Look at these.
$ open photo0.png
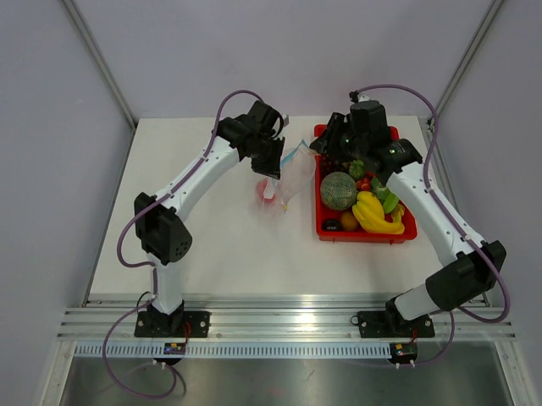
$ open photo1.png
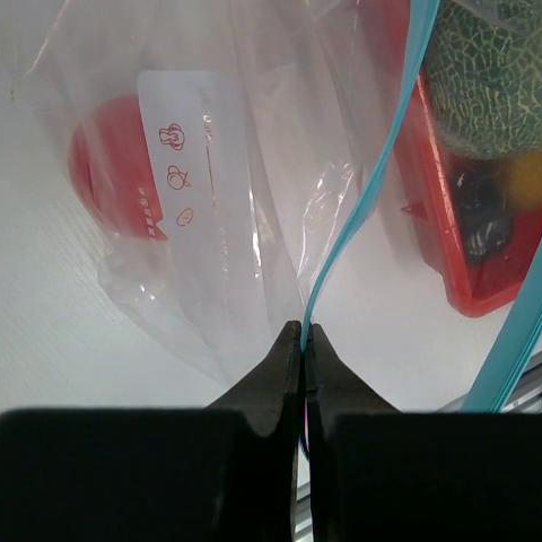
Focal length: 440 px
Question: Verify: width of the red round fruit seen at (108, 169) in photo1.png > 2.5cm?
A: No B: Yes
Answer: B

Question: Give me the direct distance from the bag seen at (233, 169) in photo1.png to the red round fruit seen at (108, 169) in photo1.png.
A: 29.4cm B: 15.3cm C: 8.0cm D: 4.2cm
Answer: C

